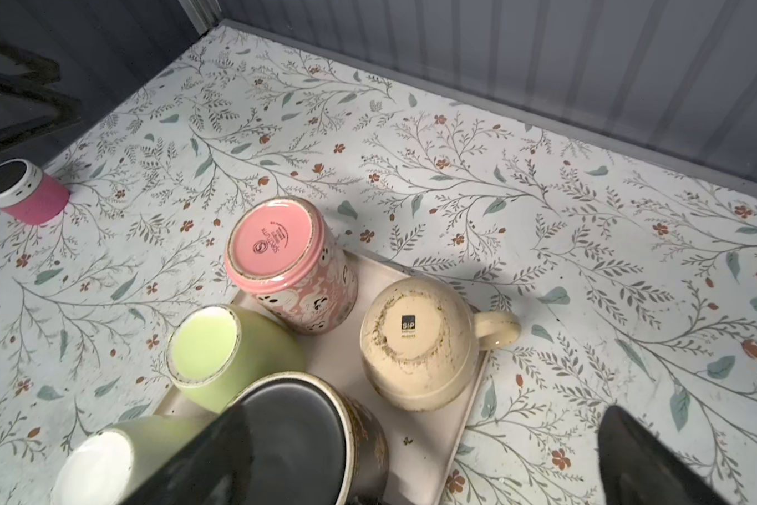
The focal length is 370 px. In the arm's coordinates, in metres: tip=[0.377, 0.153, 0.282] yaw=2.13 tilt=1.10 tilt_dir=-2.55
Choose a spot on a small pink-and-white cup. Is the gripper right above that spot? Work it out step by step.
Small pink-and-white cup: at (287, 261)
Where the gripper would land: (451, 483)
Offset right in the picture ≈ -0.123 m
Offset up in the picture ≈ 0.129 m
Picture right, in the arm's axes = (cos(yaw), sin(yaw)) = (cos(2.13), sin(2.13)) = (-0.531, 0.848)
Picture up, in the arm's axes = (-sin(yaw), cos(yaw)) = (-0.848, -0.531)
Move = offset right * picture right + offset up * picture up = -0.123 * (-0.531, 0.848) + 0.129 * (-0.848, -0.531) = (-0.044, -0.173) m
Target = tip + move = (0.377, 0.153) + (-0.044, -0.173) = (0.333, -0.020) m
Distance to move = sqrt((-0.044)^2 + (-0.173)^2) = 0.179 m
Lined up (within 0.02 m)? 0.179 >= 0.02, so no
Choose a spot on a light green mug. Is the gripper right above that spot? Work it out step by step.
Light green mug: at (228, 347)
Where the gripper would land: (451, 483)
Offset right in the picture ≈ -0.162 m
Offset up in the picture ≈ 0.073 m
Picture right, in the arm's axes = (cos(yaw), sin(yaw)) = (cos(2.13), sin(2.13)) = (-0.531, 0.848)
Picture up, in the arm's axes = (-sin(yaw), cos(yaw)) = (-0.848, -0.531)
Move = offset right * picture right + offset up * picture up = -0.162 * (-0.531, 0.848) + 0.073 * (-0.848, -0.531) = (0.024, -0.176) m
Target = tip + move = (0.377, 0.153) + (0.024, -0.176) = (0.401, -0.023) m
Distance to move = sqrt(0.024^2 + (-0.176)^2) = 0.178 m
Lined up (within 0.02 m)? 0.178 >= 0.02, so no
